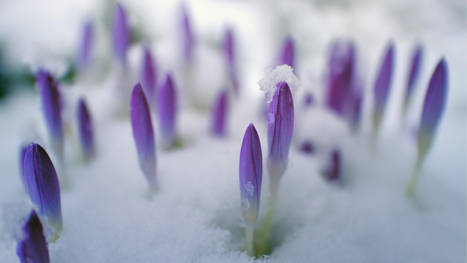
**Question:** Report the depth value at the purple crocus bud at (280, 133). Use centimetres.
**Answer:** 13.7 centimetres.

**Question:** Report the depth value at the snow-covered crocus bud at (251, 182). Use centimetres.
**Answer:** 13.5 centimetres.

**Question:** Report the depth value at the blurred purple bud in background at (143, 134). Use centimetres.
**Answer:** 15.5 centimetres.

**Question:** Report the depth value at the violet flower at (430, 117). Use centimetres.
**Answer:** 17.4 centimetres.

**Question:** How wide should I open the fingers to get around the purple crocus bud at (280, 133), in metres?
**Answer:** 0.009 metres.

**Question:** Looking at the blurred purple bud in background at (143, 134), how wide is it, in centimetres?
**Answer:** 0.8 centimetres.

